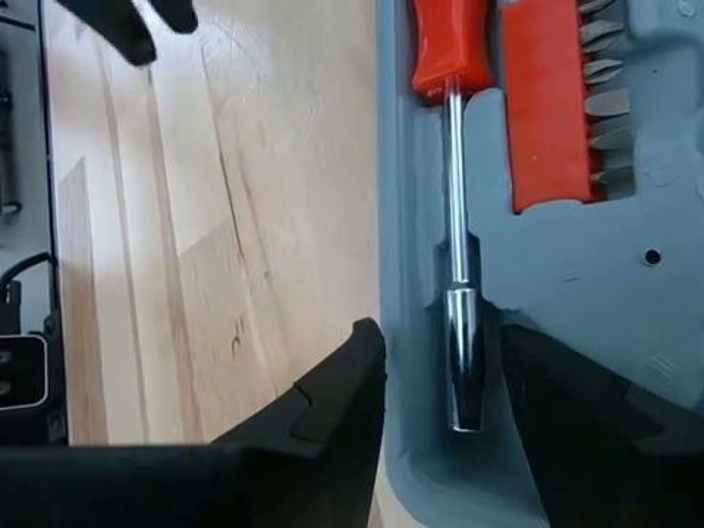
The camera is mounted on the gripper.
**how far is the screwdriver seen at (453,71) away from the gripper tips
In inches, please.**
I estimate 2.5 in.

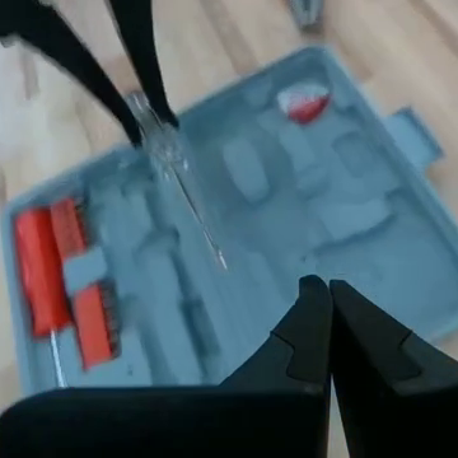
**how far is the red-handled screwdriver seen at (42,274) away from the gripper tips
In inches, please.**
I estimate 8.8 in.

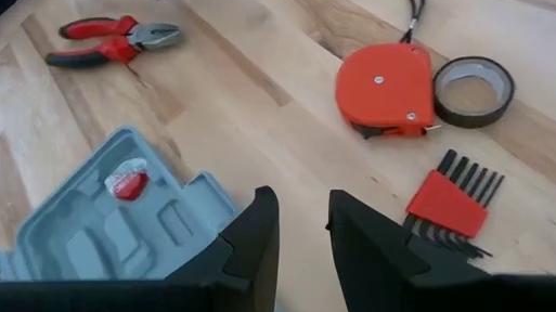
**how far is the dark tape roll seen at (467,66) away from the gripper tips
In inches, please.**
I estimate 6.5 in.

